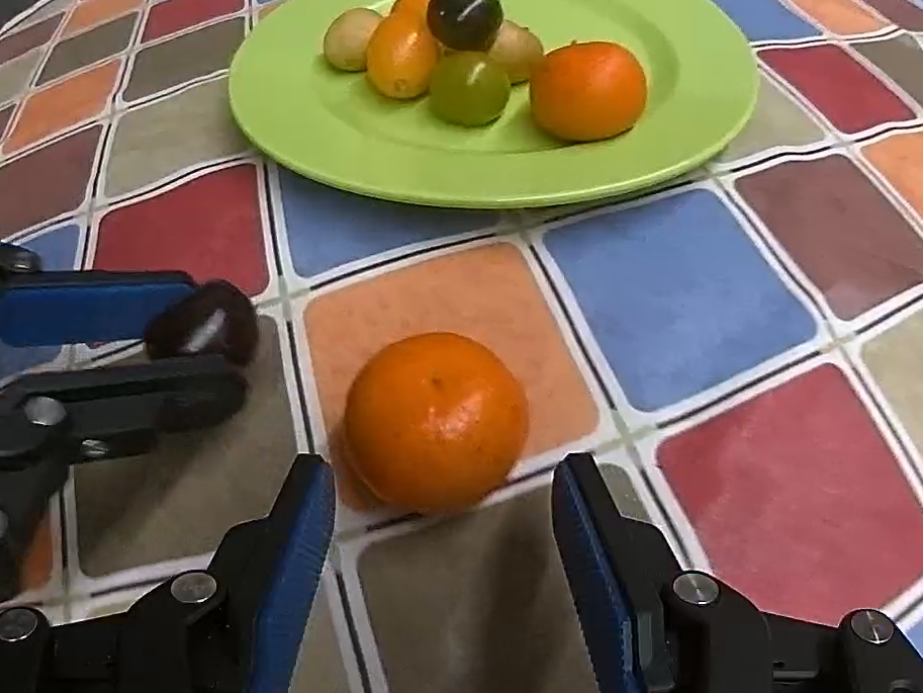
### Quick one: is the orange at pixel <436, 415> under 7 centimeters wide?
Yes

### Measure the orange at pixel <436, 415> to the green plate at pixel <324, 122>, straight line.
Approx. 5.5 inches

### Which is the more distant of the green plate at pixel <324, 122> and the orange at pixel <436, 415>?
The green plate

